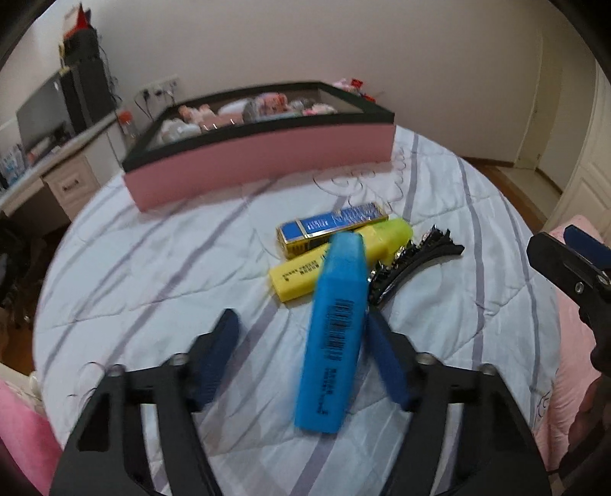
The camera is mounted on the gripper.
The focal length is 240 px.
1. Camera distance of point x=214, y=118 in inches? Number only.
7.8
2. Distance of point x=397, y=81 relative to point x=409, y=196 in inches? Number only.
60.8
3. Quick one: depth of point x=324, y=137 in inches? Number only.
7.9
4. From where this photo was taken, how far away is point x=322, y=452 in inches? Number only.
3.0
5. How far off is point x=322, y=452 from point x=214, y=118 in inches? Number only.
10.7
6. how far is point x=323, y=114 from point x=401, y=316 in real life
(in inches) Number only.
6.9
